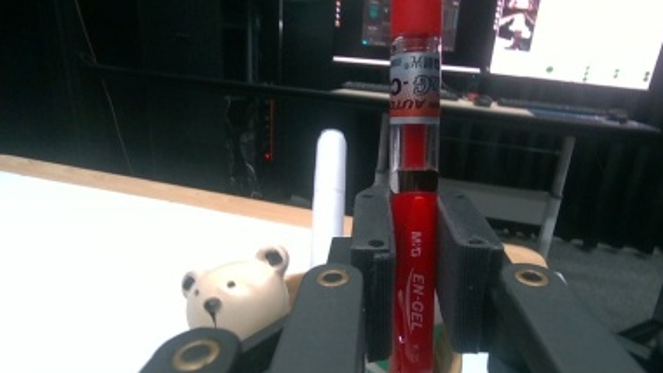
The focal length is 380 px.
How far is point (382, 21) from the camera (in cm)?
154.6
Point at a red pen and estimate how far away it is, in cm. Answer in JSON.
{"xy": [409, 354], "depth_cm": 9.0}
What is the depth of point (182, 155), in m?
1.408
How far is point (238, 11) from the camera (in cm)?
186.2
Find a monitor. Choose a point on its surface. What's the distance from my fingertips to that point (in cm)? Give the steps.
Where the fingertips would meet: pixel (401, 215), depth ≈ 11.2 cm
Monitor: pixel (576, 33), depth ≈ 144.2 cm
Ahead = object depth - fingertip depth = 144.2 - 11.2 = 133.0 cm
Right of the fingertips ≈ 77.8 cm
Down from the fingertips ≈ -61.9 cm
Total distance = √(ahead² + right² + down²) = √(133.0² + 77.8² + (-61.9)²) = 166.1 cm
